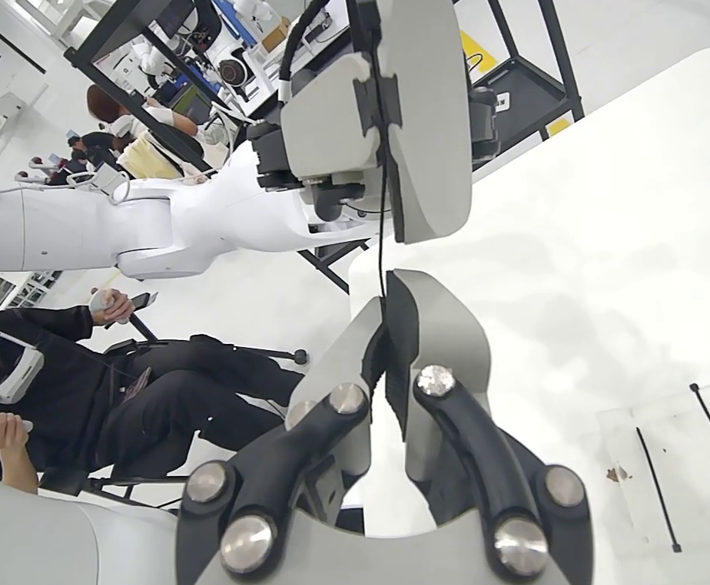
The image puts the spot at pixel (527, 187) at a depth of 17.9 in.
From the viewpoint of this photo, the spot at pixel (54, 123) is 148.7 in away.
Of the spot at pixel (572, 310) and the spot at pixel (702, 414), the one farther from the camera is the spot at pixel (572, 310).
